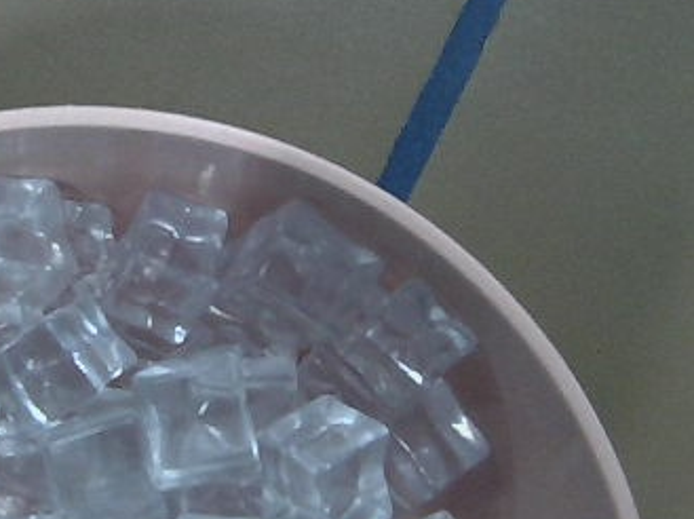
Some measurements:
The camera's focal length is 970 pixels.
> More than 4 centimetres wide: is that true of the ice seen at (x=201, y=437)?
No.
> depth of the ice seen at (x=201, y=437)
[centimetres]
20.7
